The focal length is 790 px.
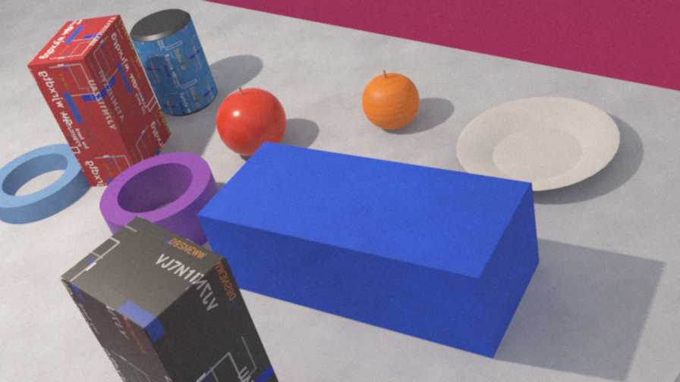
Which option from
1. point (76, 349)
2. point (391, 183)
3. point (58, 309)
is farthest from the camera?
point (58, 309)

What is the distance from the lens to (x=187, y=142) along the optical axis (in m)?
0.907

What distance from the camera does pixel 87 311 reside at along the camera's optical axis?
20.08 inches

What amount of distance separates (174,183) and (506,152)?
0.334 m

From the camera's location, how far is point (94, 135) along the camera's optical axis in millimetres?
828

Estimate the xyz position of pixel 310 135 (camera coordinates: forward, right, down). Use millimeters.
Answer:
(862, -32, -61)

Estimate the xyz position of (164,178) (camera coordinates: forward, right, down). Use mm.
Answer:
(803, -179, -13)

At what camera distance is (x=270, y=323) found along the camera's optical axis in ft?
2.142

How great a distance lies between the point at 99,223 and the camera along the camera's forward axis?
0.819m

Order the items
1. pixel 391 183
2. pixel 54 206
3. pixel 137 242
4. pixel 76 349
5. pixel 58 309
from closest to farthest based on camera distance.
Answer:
1. pixel 137 242
2. pixel 391 183
3. pixel 76 349
4. pixel 58 309
5. pixel 54 206

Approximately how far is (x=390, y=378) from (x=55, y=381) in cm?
28.4

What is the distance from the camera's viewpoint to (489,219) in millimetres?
566

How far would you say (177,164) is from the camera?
0.788 meters

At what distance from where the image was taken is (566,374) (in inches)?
21.68

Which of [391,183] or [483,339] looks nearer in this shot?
[483,339]

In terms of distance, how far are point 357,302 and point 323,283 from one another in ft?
0.100

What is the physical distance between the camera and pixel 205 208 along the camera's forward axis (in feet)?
2.142

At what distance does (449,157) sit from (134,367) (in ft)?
1.256

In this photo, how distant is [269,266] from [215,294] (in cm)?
16.1

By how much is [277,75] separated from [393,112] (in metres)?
0.237

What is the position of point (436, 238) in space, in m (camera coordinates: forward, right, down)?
(0.563, 0.068, 0.034)

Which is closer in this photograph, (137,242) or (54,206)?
(137,242)

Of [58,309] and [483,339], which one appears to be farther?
[58,309]
